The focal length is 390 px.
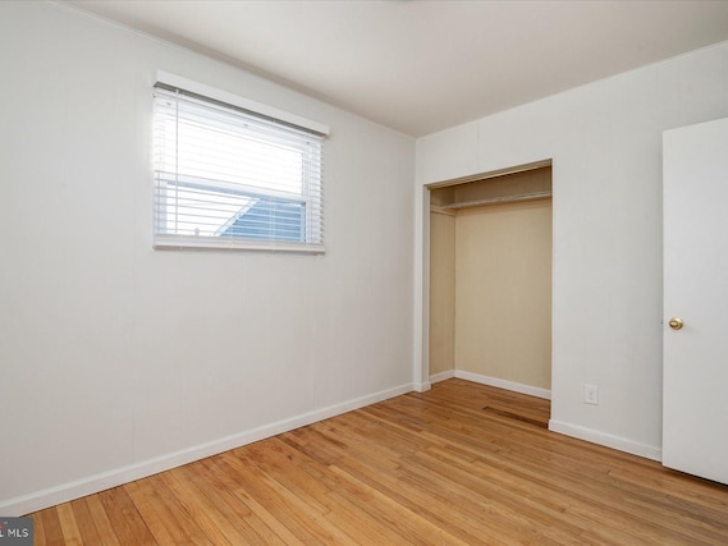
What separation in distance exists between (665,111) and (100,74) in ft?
11.3

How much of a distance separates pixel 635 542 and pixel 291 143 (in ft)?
10.0

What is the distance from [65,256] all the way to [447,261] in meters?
3.57

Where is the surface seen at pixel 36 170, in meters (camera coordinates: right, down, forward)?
(-1.65, -0.52, 1.92)

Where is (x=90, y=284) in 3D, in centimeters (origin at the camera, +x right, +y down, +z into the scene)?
(-148, 6, 207)

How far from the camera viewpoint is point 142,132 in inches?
88.5

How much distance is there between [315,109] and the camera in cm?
313

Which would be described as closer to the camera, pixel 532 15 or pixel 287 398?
pixel 532 15

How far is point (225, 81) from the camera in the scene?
2.59 metres

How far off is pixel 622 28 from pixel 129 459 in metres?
3.71

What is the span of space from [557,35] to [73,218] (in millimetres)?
2886

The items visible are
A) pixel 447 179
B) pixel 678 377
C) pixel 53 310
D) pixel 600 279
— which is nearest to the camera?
pixel 53 310

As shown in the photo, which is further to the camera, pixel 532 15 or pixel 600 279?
pixel 600 279

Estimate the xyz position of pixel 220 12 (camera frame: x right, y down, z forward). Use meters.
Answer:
(-0.77, -1.40, 2.07)

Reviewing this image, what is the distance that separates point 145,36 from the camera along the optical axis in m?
2.26

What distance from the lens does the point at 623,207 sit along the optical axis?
108 inches

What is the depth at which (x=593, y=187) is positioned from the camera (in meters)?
2.88

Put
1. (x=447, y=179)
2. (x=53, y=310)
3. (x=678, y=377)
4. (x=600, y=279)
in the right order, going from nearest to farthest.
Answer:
(x=53, y=310), (x=678, y=377), (x=600, y=279), (x=447, y=179)

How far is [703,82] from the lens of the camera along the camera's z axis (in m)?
2.46

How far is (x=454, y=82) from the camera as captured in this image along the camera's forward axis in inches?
112

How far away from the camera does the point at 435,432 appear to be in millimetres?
2946

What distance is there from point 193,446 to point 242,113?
7.28 feet

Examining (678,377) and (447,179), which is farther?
(447,179)
